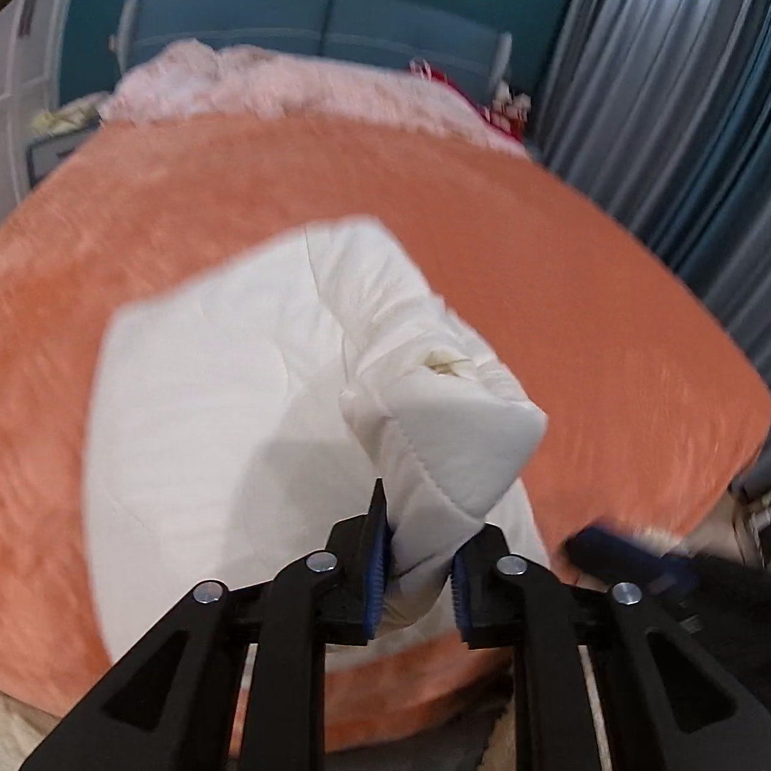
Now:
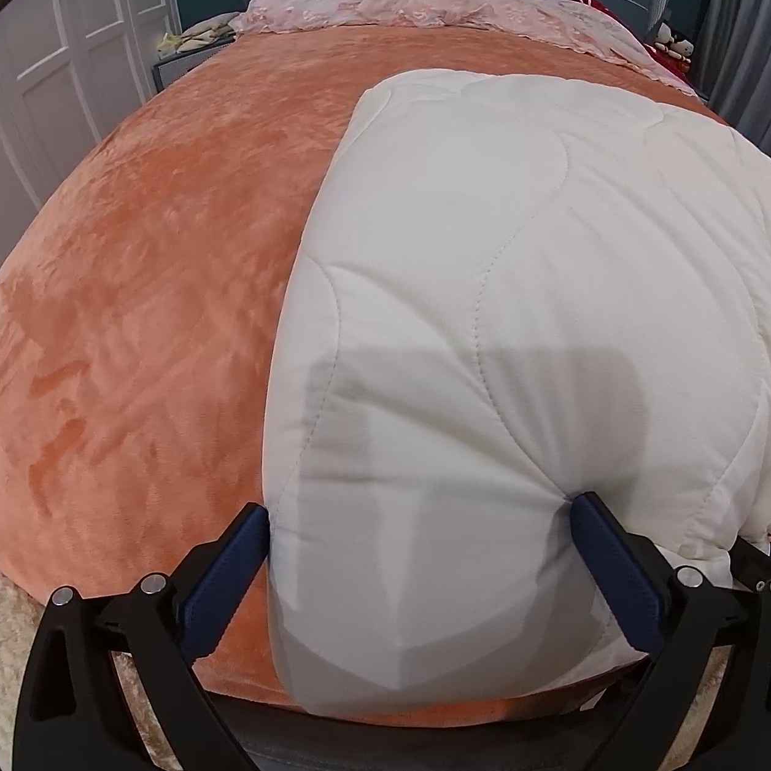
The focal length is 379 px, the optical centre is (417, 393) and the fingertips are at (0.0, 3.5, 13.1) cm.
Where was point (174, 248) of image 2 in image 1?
[48, 398]
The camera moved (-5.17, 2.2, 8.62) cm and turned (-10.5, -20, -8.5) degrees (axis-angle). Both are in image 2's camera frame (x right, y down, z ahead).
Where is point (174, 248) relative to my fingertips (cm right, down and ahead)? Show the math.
In image 1: (48, 398)
Lens distortion: too large to triangulate
Depth ≈ 23.4 cm
Right of the camera ≈ -18.9 cm
Down from the camera ≈ -11.3 cm
Offset = (right, down, depth) − fingertips = (-18.9, -11.3, 23.4) − (0.0, 3.5, 13.1) = (-18.9, -14.8, 10.3) cm
Is that point where the fingertips would close? no
